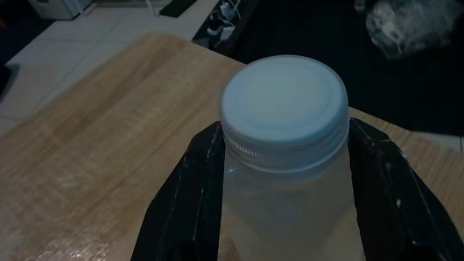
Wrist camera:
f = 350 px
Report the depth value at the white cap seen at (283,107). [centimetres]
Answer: Roughly 9.3 cm from the viewpoint.
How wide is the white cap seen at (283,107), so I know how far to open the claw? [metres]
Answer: The white cap seen at (283,107): about 0.034 m.
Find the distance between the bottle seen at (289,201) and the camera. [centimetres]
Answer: It's roughly 10.1 cm from the lens.
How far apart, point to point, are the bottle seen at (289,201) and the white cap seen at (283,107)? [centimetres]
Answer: Somewhere around 2.9 cm.
